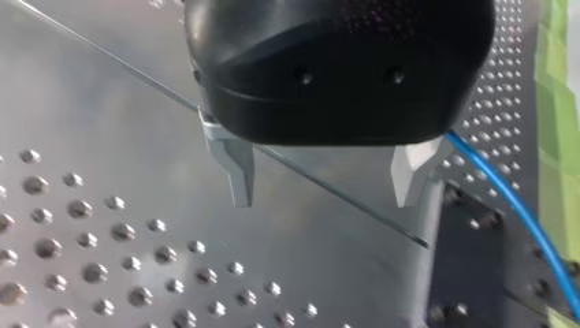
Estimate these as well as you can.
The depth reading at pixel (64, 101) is 19.8 centimeters.
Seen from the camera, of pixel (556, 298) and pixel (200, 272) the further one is pixel (556, 298).
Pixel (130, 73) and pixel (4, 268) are 11.3 centimeters apart.
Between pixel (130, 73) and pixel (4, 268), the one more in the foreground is pixel (4, 268).
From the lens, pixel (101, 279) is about 16.8 centimeters away.
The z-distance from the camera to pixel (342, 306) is 20.5 centimeters.
